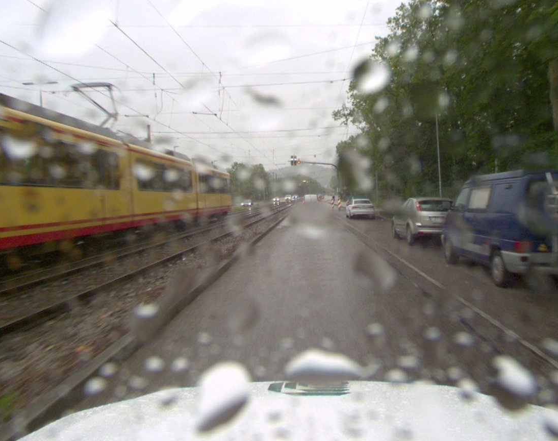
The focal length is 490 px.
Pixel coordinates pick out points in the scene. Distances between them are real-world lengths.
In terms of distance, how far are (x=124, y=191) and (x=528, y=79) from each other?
19.9 metres

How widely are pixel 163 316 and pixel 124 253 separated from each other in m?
7.57

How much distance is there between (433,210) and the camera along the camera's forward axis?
578 inches

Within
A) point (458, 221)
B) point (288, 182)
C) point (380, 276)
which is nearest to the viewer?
point (380, 276)

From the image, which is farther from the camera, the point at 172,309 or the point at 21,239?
the point at 21,239

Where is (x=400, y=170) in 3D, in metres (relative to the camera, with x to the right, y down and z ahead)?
(10.89, -4.42, 43.29)

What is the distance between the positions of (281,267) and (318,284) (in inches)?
89.0

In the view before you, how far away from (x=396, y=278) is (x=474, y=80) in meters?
16.9

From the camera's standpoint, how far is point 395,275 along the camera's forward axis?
31.4ft

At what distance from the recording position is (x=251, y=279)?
9.25 meters

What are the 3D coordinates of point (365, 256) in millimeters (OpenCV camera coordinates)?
(2184, 880, 12261)

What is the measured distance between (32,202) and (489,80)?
62.5 feet

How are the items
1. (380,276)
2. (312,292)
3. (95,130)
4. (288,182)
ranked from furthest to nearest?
(288,182), (95,130), (380,276), (312,292)

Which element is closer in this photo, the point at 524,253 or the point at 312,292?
the point at 524,253

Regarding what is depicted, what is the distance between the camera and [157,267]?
1100cm

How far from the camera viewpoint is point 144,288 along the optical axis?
8.37 m

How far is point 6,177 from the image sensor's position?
1121 centimetres

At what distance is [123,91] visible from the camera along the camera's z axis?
17806mm

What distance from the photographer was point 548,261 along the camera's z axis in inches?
296

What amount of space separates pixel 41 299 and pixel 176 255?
460 cm

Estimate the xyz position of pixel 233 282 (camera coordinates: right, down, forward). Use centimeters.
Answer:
(-81, 108, 912)

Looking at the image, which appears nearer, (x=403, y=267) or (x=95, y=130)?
(x=403, y=267)

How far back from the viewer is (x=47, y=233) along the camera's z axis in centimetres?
1171
